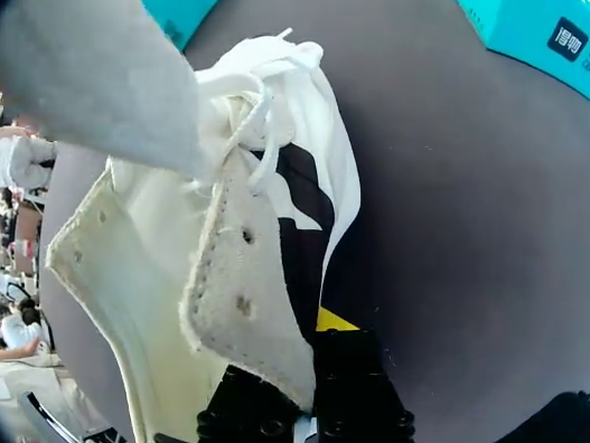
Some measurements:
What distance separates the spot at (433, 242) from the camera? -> Around 0.139 metres
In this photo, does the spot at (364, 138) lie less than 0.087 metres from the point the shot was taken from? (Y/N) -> N
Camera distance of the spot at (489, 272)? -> Around 0.122 metres
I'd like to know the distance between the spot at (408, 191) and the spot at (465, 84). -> Around 0.128 metres
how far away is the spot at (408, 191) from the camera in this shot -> Around 0.149 metres
